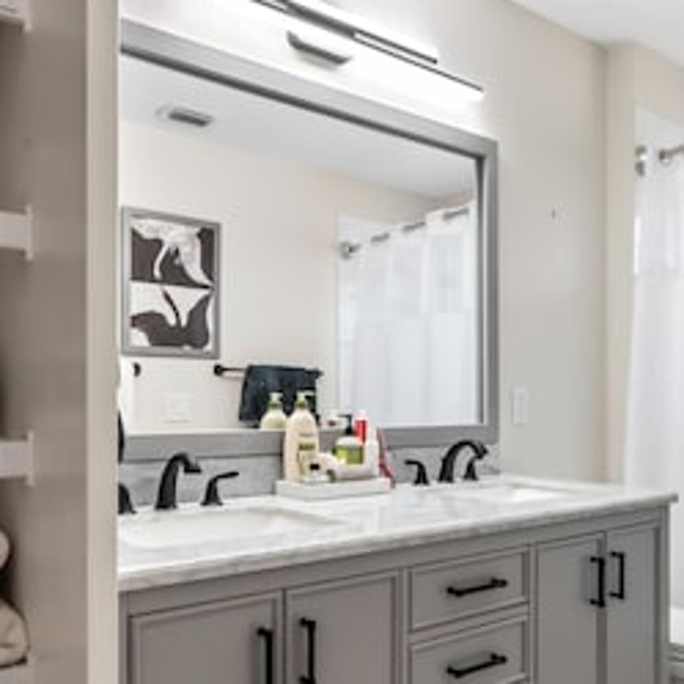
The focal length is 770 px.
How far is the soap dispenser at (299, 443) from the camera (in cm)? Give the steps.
Endpoints: (299, 393), (302, 482)
Physical span ≈ 21.4 cm
Apparent span = √((302 - 299)² + (482 - 393)²) = 89 px
Distance from the camera = focal length × physical span / apparent span = 770 × 21.4 / 89 = 185.1 cm
